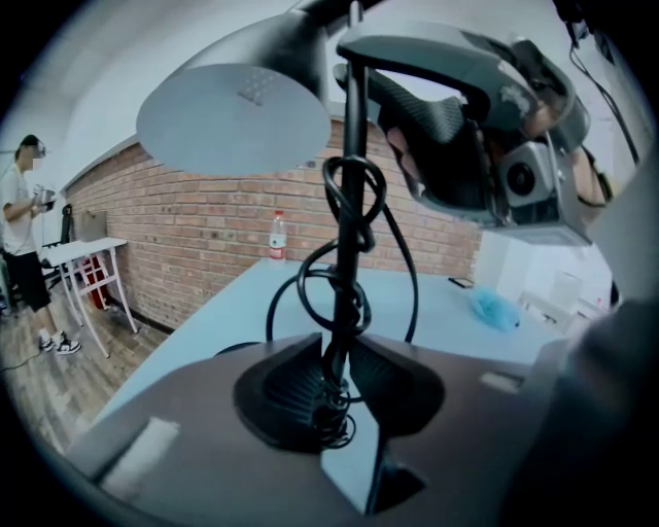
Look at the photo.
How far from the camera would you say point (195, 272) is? Looking through the camera, point (195, 272) is about 722 mm away.
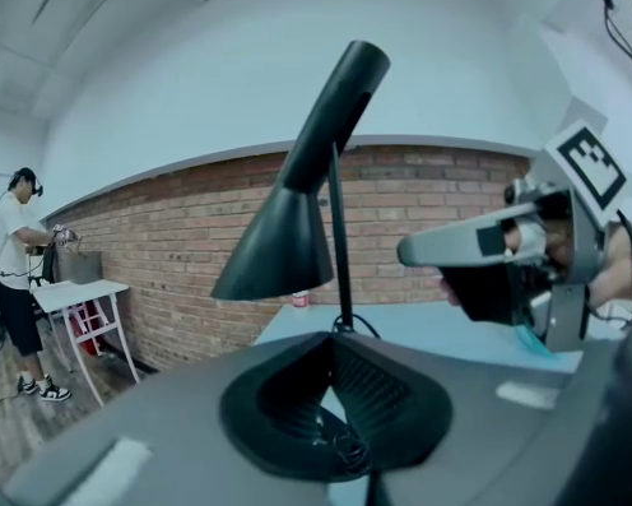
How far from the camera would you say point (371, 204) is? Looking through the camera, point (371, 204) is about 750 mm away.
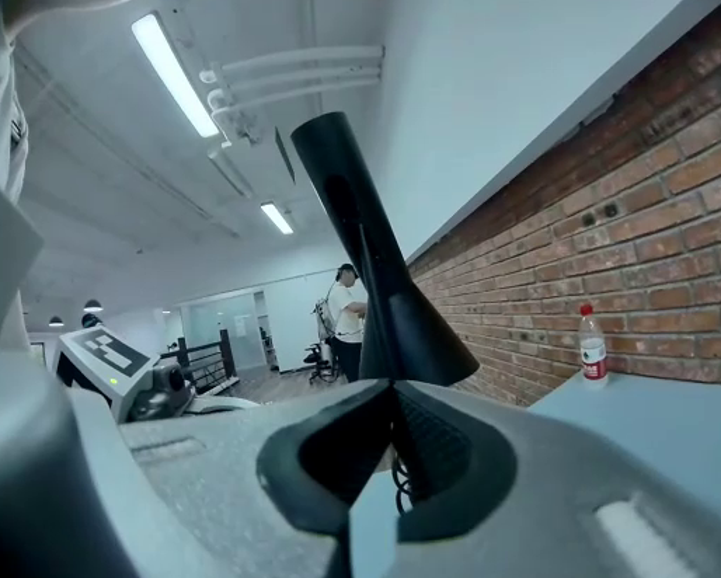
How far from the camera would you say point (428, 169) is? Looking through the camera, point (428, 169) is about 937 mm away.
